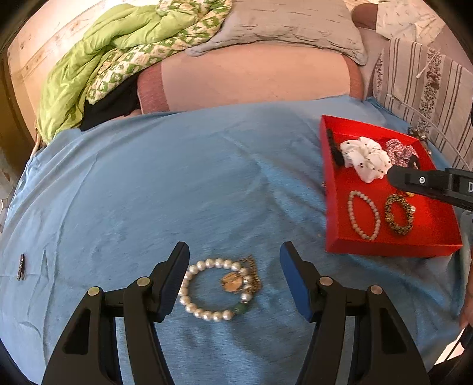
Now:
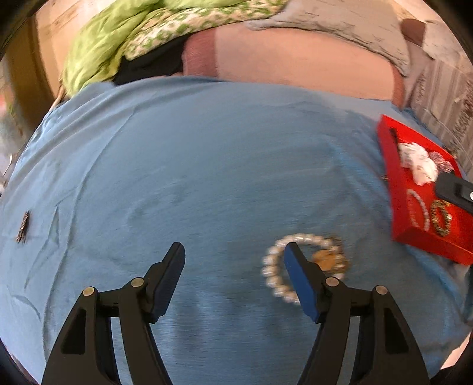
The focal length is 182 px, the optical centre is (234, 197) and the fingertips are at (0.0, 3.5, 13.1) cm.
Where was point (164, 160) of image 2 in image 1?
[116, 204]
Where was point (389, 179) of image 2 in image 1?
[326, 186]
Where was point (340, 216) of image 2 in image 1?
[258, 236]
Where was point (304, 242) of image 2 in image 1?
[215, 266]
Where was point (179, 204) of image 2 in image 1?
[123, 242]
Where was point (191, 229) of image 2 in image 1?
[130, 261]
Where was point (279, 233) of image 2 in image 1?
[193, 260]
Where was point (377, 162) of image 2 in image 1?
[317, 169]
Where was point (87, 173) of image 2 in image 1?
[64, 219]
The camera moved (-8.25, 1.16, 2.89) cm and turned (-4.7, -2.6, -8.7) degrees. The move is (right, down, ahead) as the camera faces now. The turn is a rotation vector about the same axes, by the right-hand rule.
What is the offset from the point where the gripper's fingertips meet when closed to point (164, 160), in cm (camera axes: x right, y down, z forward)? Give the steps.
Match in image 1: (116, 204)
Lens distortion: too large to triangulate
Depth ≈ 21.1 cm
Right of the camera ≈ -8.8 cm
Down from the camera ≈ -4.5 cm
From the fingertips = (right, down, depth) - fingertips = (-8.8, -4.5, 21.1) - (0.0, 3.5, 13.1) = (-8.8, -8.0, 8.0) cm
Between the fingers? no
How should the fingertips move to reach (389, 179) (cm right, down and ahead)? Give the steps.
Match in image 1: (326, 186)
Lens distortion: too large to triangulate
Depth ≈ 18.3 cm
Right of the camera ≈ 21.6 cm
Down from the camera ≈ -2.4 cm
From the fingertips = (right, down, depth) - fingertips = (21.6, -2.4, 18.3) - (0.0, 3.5, 13.1) = (21.6, -5.9, 5.2) cm
Between the fingers? no
